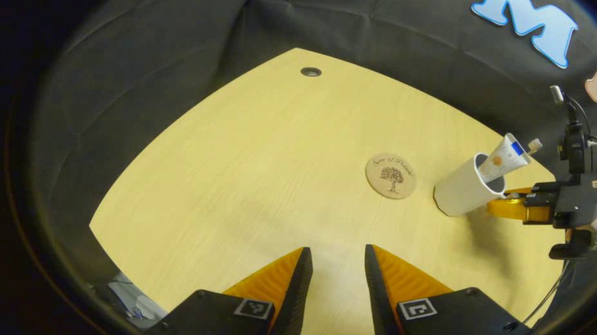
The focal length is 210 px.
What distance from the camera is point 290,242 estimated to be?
27.6 centimetres

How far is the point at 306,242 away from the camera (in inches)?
10.96

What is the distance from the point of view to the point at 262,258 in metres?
0.26

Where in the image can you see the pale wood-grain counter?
(263, 181)

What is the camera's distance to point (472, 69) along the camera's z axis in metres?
0.39

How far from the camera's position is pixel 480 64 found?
1.154ft

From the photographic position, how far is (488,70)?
1.120 ft

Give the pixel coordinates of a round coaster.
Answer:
(391, 176)

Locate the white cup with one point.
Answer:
(461,192)

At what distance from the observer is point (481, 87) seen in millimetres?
399
